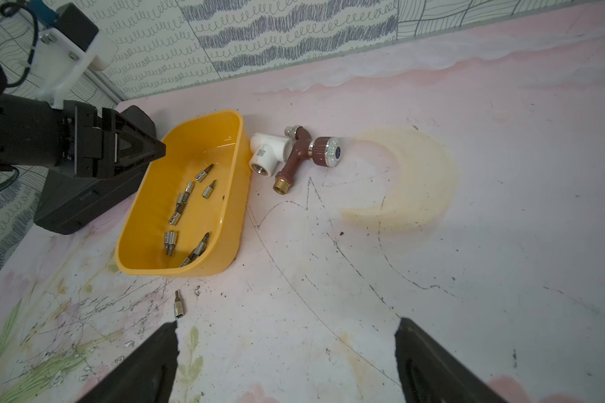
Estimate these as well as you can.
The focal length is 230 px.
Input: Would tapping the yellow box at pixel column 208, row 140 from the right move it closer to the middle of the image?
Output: No
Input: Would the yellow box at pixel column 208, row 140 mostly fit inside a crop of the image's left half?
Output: Yes
